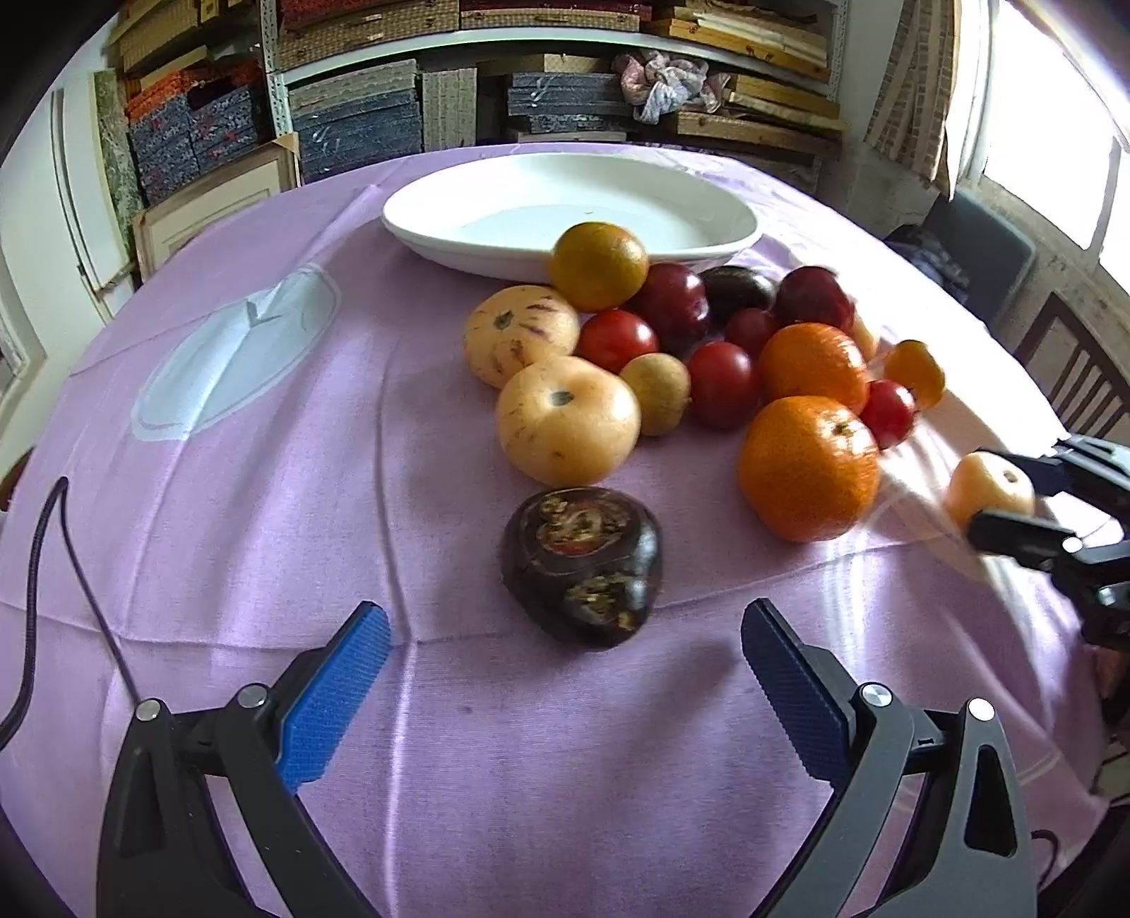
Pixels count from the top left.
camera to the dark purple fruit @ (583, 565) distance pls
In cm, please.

10.4 centimeters.

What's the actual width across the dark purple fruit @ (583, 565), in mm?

41 millimeters.

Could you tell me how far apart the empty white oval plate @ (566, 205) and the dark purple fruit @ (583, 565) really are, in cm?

30.5 centimeters.

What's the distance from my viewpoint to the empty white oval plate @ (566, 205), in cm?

29.5 centimeters.

